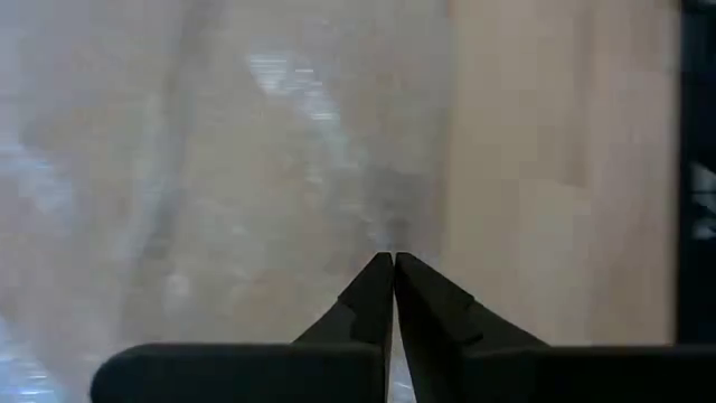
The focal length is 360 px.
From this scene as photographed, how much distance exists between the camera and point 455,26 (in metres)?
0.20

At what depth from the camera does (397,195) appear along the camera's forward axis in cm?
18.4

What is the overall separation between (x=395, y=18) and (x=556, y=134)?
0.11 meters

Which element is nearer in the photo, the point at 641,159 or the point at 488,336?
the point at 488,336

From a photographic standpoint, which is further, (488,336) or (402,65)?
(402,65)

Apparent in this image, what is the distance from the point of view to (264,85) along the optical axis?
0.564 feet

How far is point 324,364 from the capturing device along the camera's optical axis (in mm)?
35

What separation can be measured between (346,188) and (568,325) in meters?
0.15

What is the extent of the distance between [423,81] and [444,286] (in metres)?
0.14

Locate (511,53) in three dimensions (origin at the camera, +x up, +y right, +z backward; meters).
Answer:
(0.088, 0.087, -0.208)

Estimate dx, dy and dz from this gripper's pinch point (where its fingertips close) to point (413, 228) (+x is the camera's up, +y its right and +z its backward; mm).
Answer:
(7, 16, -75)

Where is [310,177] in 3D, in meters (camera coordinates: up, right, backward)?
(0.013, -0.024, -0.174)

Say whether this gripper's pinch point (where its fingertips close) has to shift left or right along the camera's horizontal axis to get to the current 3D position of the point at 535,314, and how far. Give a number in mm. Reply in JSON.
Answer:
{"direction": "right", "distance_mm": 86}

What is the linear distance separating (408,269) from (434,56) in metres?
0.15

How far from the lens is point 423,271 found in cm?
9.0

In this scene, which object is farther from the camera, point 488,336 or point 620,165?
point 620,165

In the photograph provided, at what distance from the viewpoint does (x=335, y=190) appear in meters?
0.18

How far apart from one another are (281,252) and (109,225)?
72 millimetres

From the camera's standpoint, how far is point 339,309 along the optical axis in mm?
69

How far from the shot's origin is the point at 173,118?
16.0cm

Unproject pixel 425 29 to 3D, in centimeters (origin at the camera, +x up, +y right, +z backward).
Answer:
(9.5, 3.5, -19.6)

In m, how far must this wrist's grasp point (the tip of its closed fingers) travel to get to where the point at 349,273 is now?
0.07

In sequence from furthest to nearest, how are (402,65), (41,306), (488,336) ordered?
1. (402,65)
2. (41,306)
3. (488,336)

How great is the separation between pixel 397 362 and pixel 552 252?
0.11 m

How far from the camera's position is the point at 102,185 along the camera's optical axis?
151 mm

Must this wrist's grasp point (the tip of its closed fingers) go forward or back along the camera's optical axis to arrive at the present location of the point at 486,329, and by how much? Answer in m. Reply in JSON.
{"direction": "back", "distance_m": 0.048}

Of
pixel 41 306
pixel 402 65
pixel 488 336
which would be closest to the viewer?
pixel 488 336
